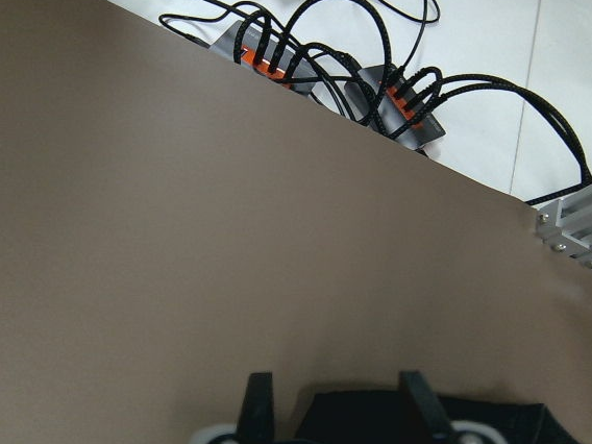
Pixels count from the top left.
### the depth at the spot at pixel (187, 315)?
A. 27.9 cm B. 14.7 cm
A. 27.9 cm

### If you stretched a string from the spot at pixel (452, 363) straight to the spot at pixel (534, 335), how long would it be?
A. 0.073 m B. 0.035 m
A. 0.073 m

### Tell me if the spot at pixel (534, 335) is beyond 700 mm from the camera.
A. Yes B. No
B. No

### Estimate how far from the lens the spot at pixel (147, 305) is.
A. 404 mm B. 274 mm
B. 274 mm

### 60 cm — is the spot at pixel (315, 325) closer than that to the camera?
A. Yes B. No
A. Yes

